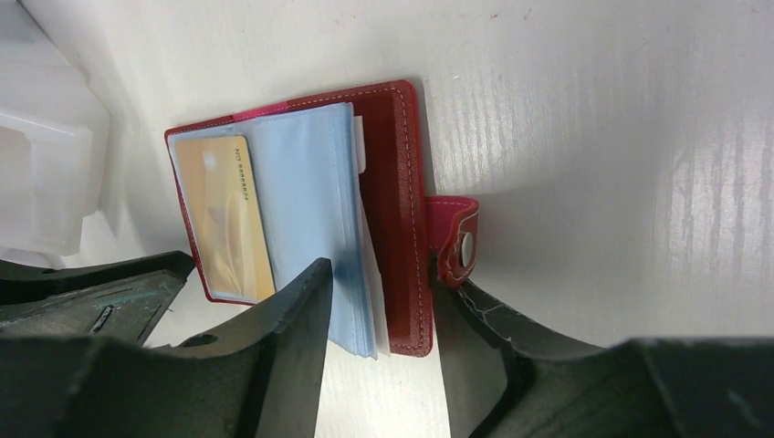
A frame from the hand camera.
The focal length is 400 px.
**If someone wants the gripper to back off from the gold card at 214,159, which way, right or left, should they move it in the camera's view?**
right

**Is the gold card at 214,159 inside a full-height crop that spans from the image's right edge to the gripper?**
no

